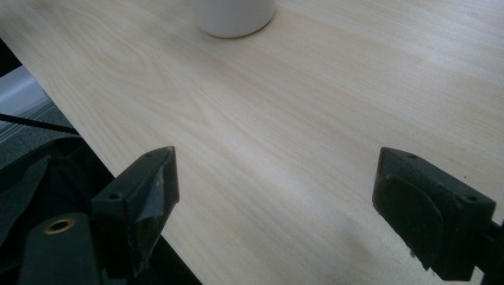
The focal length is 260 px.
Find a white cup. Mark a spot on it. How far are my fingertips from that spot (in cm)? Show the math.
Where the fingertips would meet: at (271, 157), depth ≈ 11.2 cm
White cup: at (228, 18), depth ≈ 19.4 cm
Ahead = object depth - fingertip depth = 19.4 - 11.2 = 8.2 cm
Right of the fingertips ≈ -2.6 cm
Down from the fingertips ≈ -10.0 cm
Total distance = sqrt(ahead^2 + right^2 + down^2) = sqrt(8.2^2 + (-2.6)^2 + (-10.0)^2) = 13.2 cm
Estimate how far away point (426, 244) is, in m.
0.07
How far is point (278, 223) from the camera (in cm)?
12.9
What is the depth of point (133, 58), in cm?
21.7
